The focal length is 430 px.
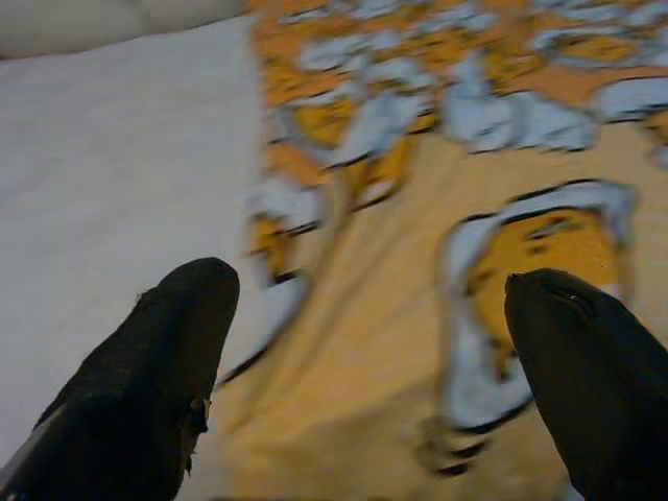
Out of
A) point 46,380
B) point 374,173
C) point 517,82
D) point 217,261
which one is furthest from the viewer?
point 517,82

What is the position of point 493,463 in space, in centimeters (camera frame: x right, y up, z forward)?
(10.1, -13.6, 27.4)

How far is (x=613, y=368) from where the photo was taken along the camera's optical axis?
65 millimetres

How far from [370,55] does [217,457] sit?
2.021 feet

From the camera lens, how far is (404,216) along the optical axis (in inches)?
14.02

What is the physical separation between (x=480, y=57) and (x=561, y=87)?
0.134 m

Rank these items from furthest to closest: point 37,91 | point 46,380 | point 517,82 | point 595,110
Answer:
point 37,91
point 517,82
point 595,110
point 46,380

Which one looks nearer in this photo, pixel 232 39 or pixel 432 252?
pixel 432 252

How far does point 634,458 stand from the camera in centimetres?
6.1

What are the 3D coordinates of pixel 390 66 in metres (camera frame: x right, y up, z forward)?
(0.079, 0.275, 0.622)

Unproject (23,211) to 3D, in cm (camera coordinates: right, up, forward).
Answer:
(-37.5, 5.0, 50.4)

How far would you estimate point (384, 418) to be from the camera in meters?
0.280

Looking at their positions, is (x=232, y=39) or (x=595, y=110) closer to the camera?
(x=595, y=110)

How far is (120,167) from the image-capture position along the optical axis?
552 mm

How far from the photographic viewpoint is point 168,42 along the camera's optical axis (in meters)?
0.938

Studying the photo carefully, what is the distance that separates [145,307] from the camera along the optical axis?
75 millimetres

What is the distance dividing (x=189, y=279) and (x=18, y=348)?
36.2 centimetres

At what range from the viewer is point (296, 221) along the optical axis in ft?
1.289

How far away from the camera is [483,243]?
0.332m

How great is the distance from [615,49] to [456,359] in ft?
1.822

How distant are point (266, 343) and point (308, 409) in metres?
0.058

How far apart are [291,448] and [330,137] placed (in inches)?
13.04

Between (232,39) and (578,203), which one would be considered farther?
(232,39)
